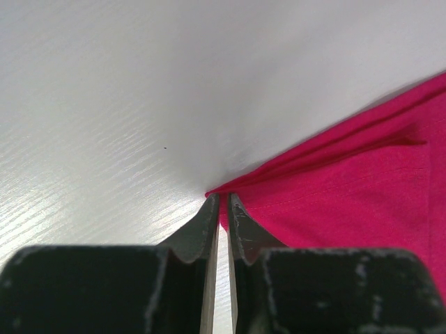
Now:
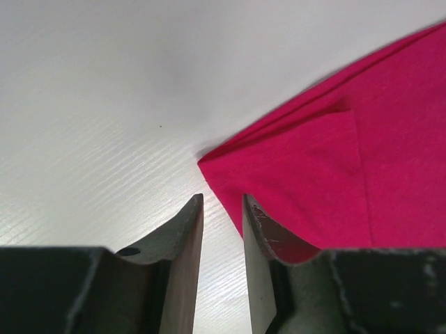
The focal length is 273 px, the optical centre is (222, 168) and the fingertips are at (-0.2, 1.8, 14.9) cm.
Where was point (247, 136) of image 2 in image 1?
[277, 166]
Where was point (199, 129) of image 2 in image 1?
[214, 156]
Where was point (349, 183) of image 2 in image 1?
[407, 235]
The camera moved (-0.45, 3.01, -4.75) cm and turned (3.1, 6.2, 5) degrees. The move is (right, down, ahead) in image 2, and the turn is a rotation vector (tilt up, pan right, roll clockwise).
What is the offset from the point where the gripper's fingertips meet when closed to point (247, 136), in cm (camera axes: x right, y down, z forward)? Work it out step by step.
Same point in image 1: (277, 166)
Lens distortion: small
Without the rotation = (277, 166) rotated by (-3.1, -6.2, -5) degrees = (247, 177)
Disparity in y = 177 - 136 = 41 px
Pixels from centre = 177 - 168 = 9 px
Depth = (focal length * move down - pixels from centre * move ahead) / disparity = (273 * 3.01 - 9 * (-4.75)) / 41 = (821.73 - (-42.75)) / 41 = 864.48 / 41 = 21.1 cm
Right of the camera = (x - centre x) * depth / focal length = (247 - 222) * 21.1 / 273 = 1.9 cm
Down from the camera = (y - centre y) * depth / focal length = (136 - 168) * 21.1 / 273 = -2.5 cm
From the fingertips = (right, down, depth) - fingertips = (1.9, -2.5, 21.1) - (-0.2, 1.8, 14.9) = (2.1, -4.3, 6.2) cm
Would closing now pinch that exact spot? no
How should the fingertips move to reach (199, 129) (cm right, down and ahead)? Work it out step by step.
Same point in image 1: (214, 156)
Lens distortion: small
Without the rotation = (214, 156) rotated by (-3.1, -6.2, -5) degrees = (184, 173)
Disparity in y = 173 - 129 = 44 px
Pixels from centre = 173 - 168 = 5 px
Depth = (focal length * move down - pixels from centre * move ahead) / disparity = (273 * 3.01 - 5 * (-4.75)) / 44 = (821.73 - (-23.75)) / 44 = 845.48 / 44 = 19.2 cm
Right of the camera = (x - centre x) * depth / focal length = (199 - 222) * 19.2 / 273 = -1.6 cm
Down from the camera = (y - centre y) * depth / focal length = (129 - 168) * 19.2 / 273 = -2.7 cm
From the fingertips = (right, down, depth) - fingertips = (-1.6, -2.7, 19.2) - (-0.2, 1.8, 14.9) = (-1.4, -4.5, 4.3) cm
Would closing now pinch that exact spot? no
